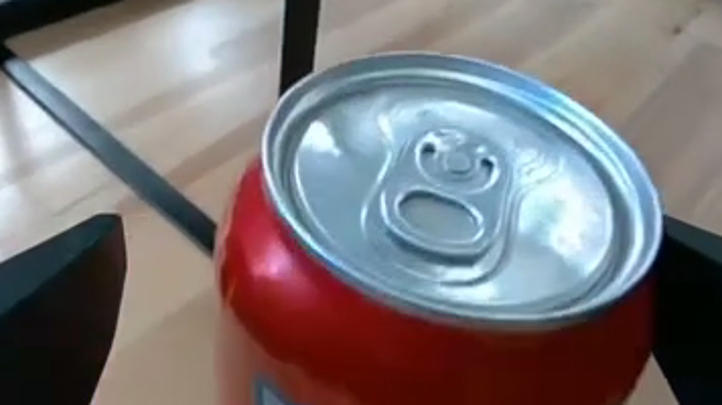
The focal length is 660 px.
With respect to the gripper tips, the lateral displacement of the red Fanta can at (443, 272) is 0.5 cm right.
